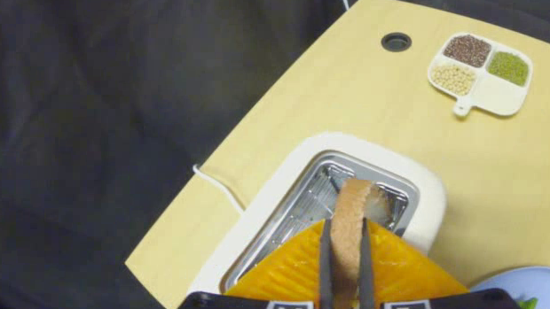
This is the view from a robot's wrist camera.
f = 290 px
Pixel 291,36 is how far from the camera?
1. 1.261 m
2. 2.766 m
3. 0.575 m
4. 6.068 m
3
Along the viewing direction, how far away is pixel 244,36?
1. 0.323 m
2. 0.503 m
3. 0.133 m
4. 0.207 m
2
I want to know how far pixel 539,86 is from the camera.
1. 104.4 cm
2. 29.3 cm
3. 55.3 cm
2
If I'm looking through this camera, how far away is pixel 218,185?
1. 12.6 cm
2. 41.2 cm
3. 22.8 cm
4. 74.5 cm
2
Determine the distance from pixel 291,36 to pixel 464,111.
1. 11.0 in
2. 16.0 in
2
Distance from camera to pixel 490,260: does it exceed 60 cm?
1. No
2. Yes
1
